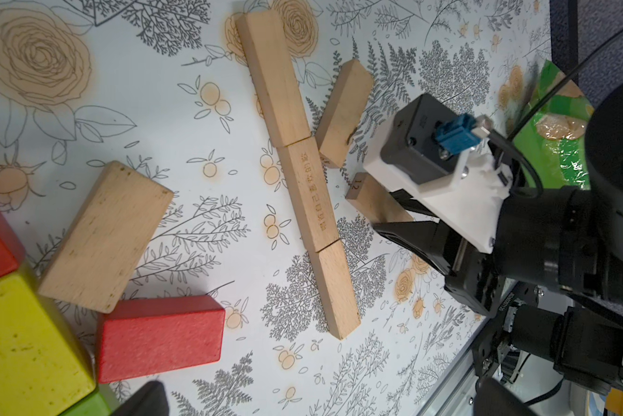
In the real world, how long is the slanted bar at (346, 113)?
~7.8 cm
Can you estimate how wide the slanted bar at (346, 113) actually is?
~2.9 cm
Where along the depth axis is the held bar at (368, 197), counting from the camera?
~26.4 cm
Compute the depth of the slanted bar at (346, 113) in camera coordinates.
~23.9 cm
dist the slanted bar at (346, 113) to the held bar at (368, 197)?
~6.6 cm
